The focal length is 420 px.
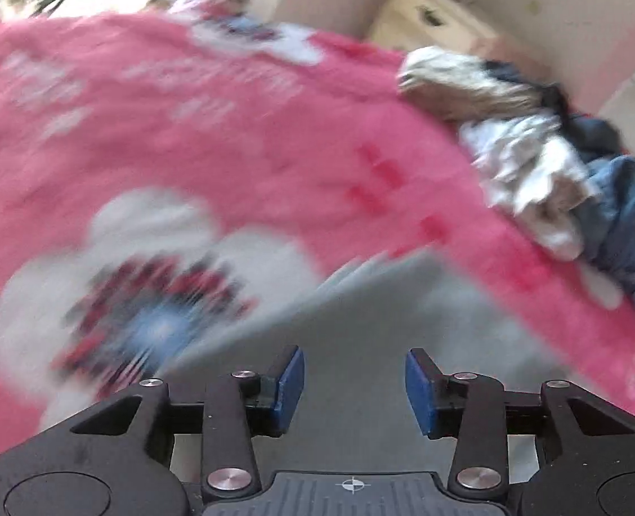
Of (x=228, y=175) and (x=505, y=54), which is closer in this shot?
(x=228, y=175)

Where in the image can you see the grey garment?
[381,315]

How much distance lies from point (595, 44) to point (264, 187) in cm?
140.7

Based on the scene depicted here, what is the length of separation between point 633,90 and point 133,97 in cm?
132.6

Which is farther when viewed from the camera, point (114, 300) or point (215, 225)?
point (215, 225)

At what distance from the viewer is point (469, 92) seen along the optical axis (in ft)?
1.894

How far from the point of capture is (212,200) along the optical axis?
0.341 meters

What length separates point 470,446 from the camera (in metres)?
0.068

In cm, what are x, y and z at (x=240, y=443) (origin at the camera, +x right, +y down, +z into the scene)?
(-1.5, 3.5, 7.5)

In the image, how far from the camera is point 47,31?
394 mm

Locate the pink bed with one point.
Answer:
[252,124]

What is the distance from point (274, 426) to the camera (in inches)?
4.10

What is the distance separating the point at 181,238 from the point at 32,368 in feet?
0.481

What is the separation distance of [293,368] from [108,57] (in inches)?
17.66

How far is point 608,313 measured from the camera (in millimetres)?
468

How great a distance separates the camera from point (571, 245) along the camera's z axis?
478 millimetres

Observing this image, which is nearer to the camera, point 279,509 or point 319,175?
point 279,509

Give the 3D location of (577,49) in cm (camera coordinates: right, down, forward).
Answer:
(91.0, -75.7, 116.7)

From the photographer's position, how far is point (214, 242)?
31.7cm
